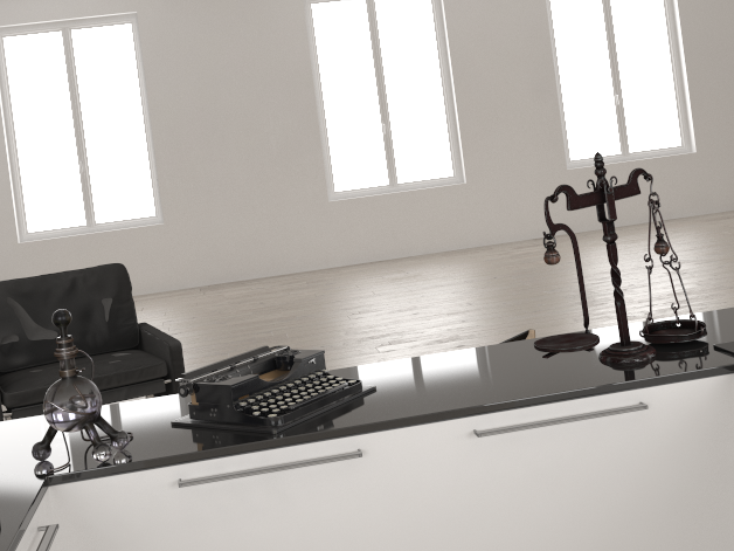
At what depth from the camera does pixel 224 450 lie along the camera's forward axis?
84.3 inches

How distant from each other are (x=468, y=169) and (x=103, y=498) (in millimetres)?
11325

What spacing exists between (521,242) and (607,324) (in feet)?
19.0

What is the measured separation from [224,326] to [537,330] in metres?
3.16

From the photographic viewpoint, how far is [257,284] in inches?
481

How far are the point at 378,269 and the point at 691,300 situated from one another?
16.1 feet

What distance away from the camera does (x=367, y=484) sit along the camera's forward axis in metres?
2.19

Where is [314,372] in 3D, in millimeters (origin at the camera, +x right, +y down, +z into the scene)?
(-124, 227, 2495)

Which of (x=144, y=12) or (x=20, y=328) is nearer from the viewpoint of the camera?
(x=20, y=328)

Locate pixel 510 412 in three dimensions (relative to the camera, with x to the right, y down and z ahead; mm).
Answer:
(300, 283, 2222)

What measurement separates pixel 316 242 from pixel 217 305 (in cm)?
242

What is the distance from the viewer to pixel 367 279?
1148cm

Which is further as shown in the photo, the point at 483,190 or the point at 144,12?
the point at 483,190

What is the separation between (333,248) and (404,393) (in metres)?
10.6

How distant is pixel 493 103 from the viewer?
1311 centimetres

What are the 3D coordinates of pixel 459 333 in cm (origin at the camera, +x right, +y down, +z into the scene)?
(68, 42, 770)

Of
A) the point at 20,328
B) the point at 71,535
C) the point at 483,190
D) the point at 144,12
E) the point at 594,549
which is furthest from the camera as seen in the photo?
the point at 483,190

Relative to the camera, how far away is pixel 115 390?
5.21 metres

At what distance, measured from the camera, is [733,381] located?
7.51 feet

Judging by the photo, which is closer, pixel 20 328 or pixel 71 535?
pixel 71 535

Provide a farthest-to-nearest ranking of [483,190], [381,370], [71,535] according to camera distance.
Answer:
[483,190] > [381,370] > [71,535]

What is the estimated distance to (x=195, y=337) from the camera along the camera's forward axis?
9036 millimetres

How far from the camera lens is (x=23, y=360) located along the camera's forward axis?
5.70 m
